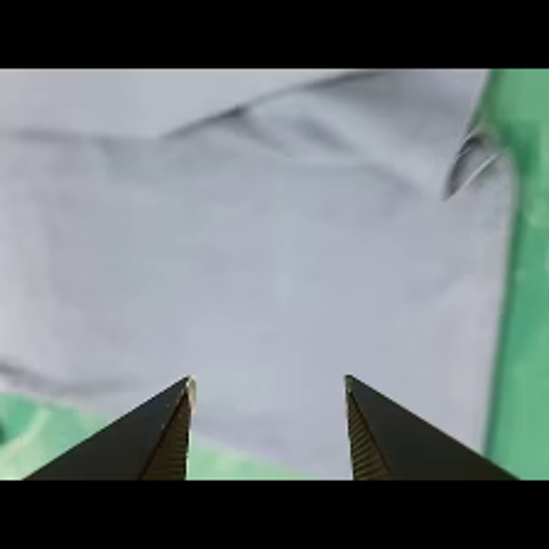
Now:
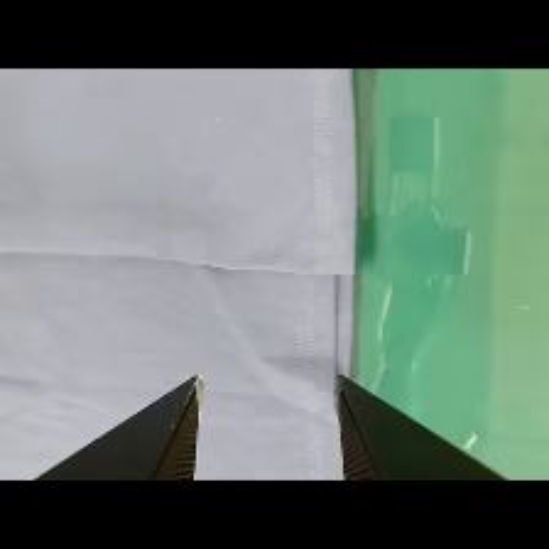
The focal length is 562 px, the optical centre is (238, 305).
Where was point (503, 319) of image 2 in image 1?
out of view
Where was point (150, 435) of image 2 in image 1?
on the gripper
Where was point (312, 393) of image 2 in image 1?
hidden
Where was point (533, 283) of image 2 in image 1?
out of view
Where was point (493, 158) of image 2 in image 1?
out of view
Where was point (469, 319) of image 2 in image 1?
out of view
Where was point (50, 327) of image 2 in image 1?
[178, 346]
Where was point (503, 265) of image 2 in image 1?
out of view
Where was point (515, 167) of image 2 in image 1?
out of view
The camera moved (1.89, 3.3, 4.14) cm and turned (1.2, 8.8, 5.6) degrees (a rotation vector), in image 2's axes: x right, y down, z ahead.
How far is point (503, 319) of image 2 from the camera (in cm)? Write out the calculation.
In image 1: out of view, so can't triangulate
Depth ≈ 31.1 cm
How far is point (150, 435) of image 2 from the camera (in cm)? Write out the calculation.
In image 1: it moves with the camera, so can't triangulate
Depth ≈ 12.5 cm
